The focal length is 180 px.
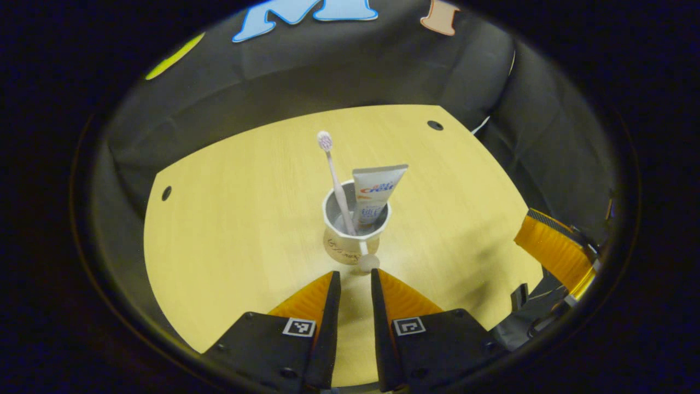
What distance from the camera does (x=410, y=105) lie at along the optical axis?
1.761 feet

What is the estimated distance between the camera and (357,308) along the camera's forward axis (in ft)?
0.762

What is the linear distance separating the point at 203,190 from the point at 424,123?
0.683 m

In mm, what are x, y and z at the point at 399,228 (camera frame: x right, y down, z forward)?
(88, 58, 305)

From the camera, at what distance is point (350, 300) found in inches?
9.42

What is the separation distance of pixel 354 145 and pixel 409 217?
0.235 metres

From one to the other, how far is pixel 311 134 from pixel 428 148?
0.316 metres

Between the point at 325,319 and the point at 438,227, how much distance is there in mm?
296

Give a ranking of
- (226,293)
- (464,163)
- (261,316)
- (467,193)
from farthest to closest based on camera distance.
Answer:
(464,163) > (467,193) > (226,293) > (261,316)

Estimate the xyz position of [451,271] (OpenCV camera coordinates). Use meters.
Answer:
(0.188, 0.150, 0.261)

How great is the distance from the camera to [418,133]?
448 millimetres

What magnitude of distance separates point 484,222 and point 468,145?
0.965 ft

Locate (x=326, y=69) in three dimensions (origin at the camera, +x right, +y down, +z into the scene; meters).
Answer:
(-0.072, -0.432, 0.366)

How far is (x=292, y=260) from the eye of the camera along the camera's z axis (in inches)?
10.66

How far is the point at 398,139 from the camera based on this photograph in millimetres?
428

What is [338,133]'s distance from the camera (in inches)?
17.03

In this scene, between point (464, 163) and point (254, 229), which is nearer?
point (254, 229)

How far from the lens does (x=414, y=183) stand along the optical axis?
35.7 centimetres

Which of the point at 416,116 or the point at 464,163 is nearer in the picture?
the point at 464,163

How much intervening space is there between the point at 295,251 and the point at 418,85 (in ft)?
2.230

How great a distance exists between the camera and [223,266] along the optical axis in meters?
0.250

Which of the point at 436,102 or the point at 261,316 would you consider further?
the point at 436,102

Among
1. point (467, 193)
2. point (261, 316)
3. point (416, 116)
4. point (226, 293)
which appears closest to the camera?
point (261, 316)
